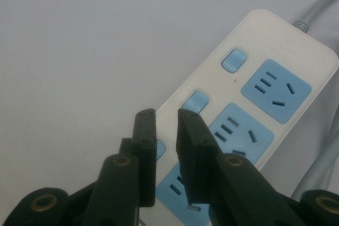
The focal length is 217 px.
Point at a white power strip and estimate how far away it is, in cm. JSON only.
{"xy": [254, 53], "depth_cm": 15.0}
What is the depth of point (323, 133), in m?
0.160
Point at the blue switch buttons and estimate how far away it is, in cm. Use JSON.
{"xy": [196, 100], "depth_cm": 14.2}
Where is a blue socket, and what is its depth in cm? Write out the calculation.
Pixel: (276, 91)
Edges: (255, 73), (298, 107)
Apparent span = √((298 - 255)² + (107 - 73)²) = 55 px
Physical span ≈ 3.5 cm
Depth = focal length × physical span / apparent span = 217 × 3.5 / 55 = 13.8 cm
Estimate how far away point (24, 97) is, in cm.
18.1
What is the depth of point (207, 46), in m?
0.186
